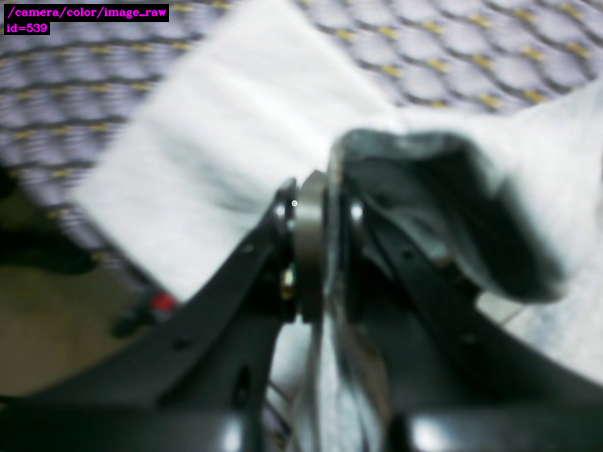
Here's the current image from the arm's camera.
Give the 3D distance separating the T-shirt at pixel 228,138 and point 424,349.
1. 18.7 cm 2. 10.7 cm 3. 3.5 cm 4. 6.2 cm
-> 1
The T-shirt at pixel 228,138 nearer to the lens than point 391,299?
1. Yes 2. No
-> 2
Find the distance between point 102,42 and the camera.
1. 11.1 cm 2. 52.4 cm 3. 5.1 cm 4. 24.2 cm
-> 4
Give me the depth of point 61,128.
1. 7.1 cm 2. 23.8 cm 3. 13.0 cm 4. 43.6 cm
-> 2
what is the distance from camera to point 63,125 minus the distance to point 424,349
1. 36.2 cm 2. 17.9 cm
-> 2
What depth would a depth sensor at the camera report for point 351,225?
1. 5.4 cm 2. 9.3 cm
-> 2
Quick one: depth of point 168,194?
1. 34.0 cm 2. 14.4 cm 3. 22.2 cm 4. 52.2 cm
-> 3
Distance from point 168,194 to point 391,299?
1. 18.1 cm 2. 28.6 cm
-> 1
